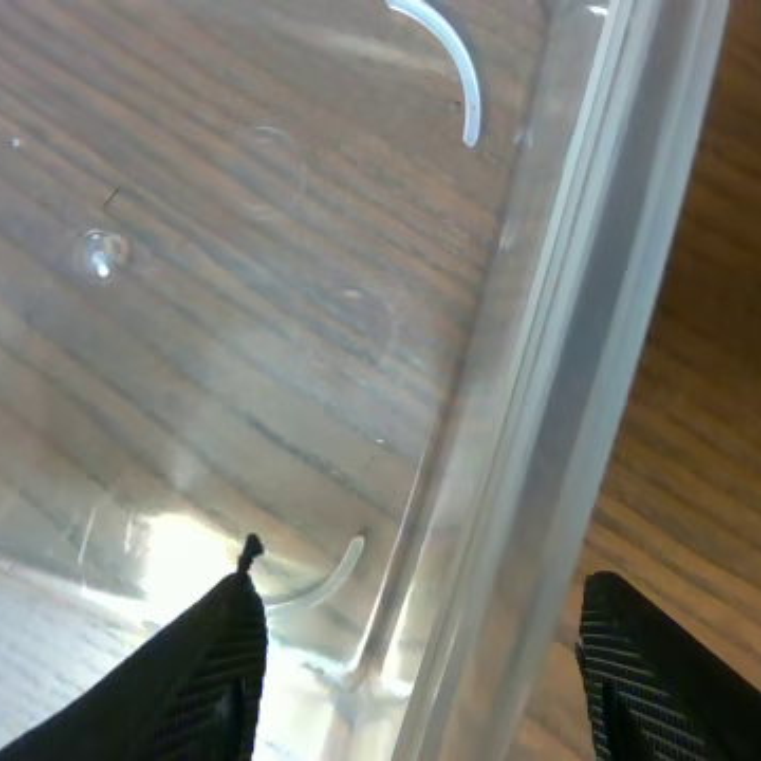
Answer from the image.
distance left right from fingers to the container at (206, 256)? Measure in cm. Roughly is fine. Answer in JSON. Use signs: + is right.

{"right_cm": -5}

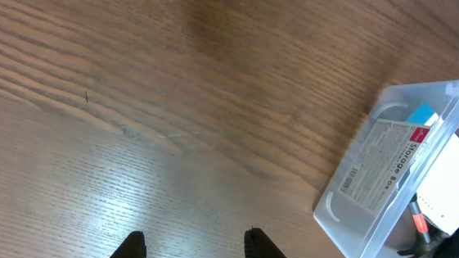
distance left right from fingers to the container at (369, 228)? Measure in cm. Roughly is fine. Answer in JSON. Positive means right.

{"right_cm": 13}

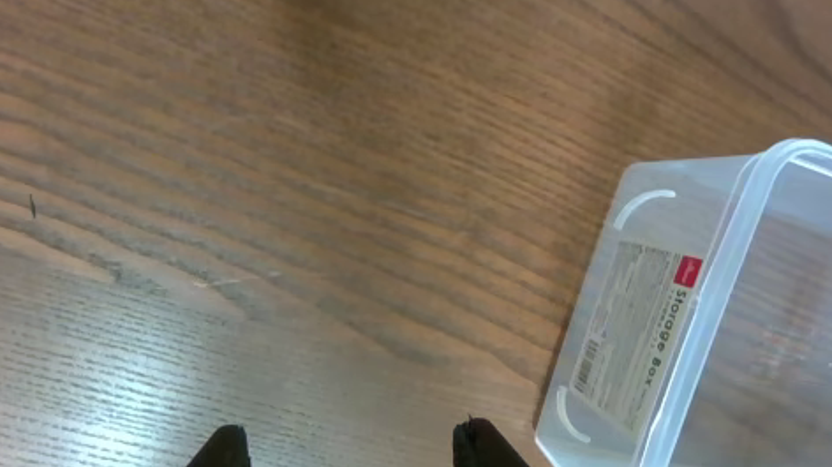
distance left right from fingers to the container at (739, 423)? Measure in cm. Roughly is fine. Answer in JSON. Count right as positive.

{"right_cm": 22}

